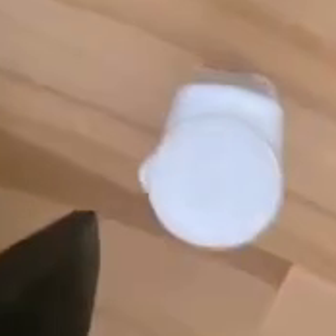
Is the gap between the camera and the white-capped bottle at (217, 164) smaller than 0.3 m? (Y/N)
Y

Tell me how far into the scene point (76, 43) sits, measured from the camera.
0.254 m

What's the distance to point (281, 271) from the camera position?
0.269 m

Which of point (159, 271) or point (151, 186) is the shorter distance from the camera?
point (151, 186)

